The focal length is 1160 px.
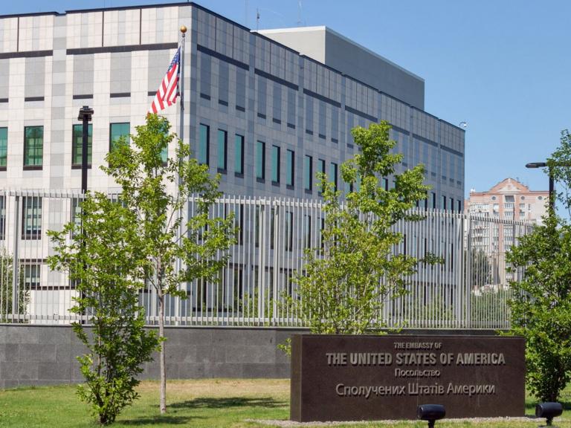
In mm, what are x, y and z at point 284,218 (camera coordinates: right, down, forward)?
(-30, 134, 32226)

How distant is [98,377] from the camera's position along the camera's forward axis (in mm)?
20697

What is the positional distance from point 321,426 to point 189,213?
19.7m

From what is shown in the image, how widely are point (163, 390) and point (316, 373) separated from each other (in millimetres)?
4500

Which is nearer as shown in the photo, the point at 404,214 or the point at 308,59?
the point at 404,214

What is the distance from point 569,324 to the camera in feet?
77.7

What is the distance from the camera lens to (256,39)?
228ft

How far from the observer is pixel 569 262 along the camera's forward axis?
79.0ft

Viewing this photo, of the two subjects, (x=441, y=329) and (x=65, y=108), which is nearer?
(x=441, y=329)

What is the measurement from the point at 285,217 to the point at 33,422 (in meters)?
12.7

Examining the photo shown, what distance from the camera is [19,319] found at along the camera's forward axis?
29.9 metres

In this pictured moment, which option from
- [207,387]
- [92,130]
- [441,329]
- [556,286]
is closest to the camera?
[556,286]

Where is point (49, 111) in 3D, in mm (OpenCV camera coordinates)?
(-13469, -5835, 66727)

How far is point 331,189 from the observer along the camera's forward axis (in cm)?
2705

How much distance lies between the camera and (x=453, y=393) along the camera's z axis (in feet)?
70.2

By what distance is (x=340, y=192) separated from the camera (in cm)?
2745

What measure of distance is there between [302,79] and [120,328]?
55.6 m

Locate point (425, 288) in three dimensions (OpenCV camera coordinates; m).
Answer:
(4.18, 2.23, 34.64)

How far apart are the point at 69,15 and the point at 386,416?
49909 millimetres

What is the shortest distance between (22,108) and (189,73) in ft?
35.6

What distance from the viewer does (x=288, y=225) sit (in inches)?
1278

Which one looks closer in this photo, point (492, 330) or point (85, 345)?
point (85, 345)

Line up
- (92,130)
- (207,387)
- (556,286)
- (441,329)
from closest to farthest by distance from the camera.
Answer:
(556,286), (207,387), (441,329), (92,130)
